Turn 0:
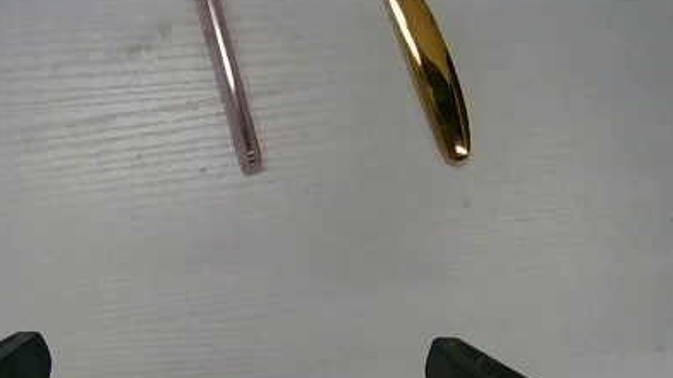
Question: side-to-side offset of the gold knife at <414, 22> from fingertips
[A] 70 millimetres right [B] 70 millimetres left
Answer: [A]

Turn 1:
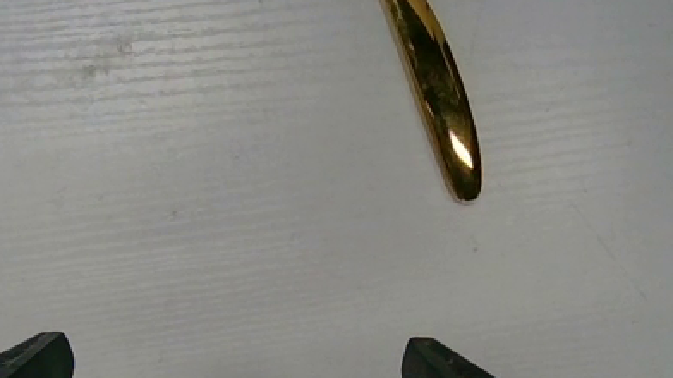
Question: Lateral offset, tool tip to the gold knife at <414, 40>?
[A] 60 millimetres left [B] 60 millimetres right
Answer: [B]

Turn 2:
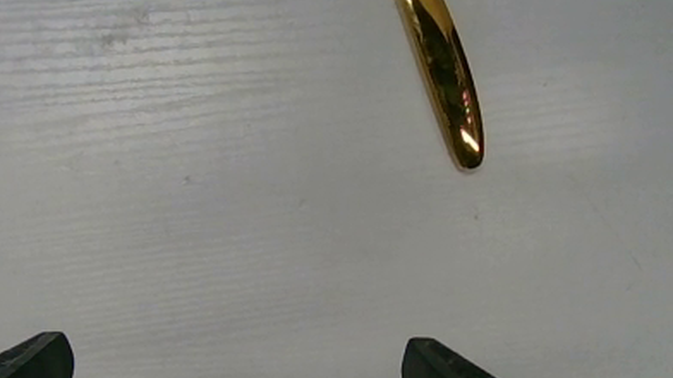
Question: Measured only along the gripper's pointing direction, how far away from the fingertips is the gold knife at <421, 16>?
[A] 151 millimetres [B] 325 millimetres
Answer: [A]

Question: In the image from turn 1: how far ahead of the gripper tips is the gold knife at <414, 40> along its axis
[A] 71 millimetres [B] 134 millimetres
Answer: [B]

